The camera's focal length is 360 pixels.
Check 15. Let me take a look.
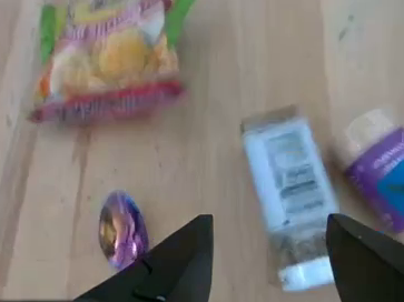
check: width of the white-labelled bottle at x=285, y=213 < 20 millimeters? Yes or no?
no

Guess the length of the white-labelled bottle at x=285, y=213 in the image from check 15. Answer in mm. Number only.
108

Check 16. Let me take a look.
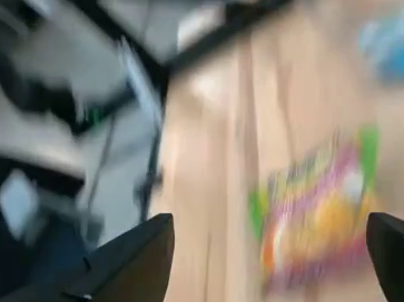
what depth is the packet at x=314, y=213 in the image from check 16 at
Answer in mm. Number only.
283

